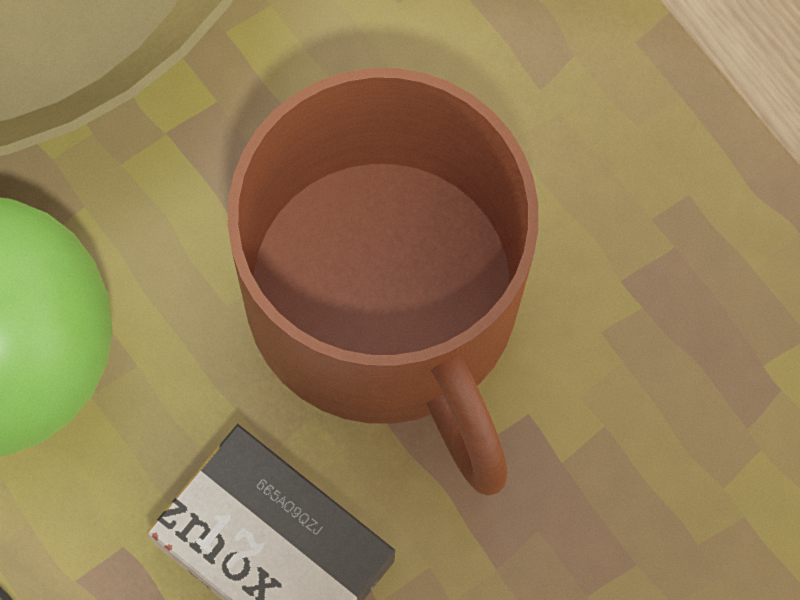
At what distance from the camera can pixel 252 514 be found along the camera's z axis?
62.0 cm

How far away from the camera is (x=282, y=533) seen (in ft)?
2.031

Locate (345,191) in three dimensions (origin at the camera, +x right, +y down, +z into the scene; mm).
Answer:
(-18, -35, 673)

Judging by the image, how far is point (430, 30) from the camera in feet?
2.270

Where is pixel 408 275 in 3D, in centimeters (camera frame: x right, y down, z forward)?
(0.3, -0.8, 66.6)

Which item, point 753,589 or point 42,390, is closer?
point 42,390

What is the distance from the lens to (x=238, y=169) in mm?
592

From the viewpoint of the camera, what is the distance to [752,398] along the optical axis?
66.2cm

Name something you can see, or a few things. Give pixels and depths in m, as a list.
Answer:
- box (267, 531): 0.619 m

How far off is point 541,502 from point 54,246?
0.563 ft

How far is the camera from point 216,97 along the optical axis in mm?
685

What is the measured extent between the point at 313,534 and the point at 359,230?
0.348 ft

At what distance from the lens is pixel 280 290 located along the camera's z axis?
664 millimetres

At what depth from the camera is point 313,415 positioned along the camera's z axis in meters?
0.658

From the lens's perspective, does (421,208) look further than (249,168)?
Yes

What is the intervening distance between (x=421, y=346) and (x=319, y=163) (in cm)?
6.7

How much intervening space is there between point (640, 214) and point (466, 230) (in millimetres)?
58
